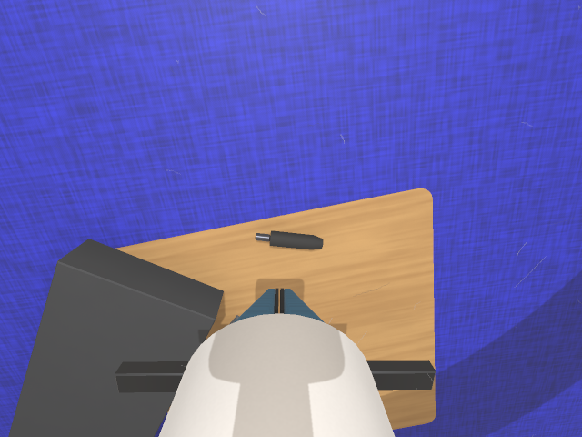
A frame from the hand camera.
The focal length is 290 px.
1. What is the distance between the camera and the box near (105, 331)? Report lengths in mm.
202
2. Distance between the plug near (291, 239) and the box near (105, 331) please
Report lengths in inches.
5.7
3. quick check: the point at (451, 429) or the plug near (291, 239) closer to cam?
plug near (291, 239)
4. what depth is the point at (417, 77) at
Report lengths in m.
0.186
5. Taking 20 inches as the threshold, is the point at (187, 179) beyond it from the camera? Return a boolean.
False
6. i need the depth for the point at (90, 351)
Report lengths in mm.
208
